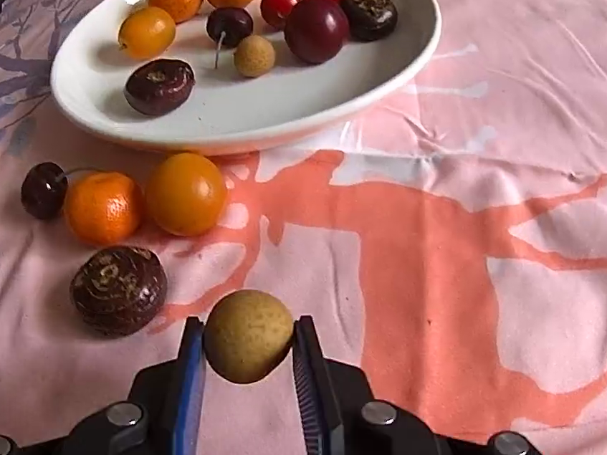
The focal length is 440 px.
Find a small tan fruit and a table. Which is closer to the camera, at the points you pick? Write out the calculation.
Small tan fruit: pixel (248, 336), depth ≈ 11.0 cm
Table: pixel (581, 96), depth ≈ 20.9 cm
Compare the depths: 11.0 < 20.9
Closer: small tan fruit
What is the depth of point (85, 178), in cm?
20.0
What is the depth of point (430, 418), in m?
0.135
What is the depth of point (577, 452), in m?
0.109
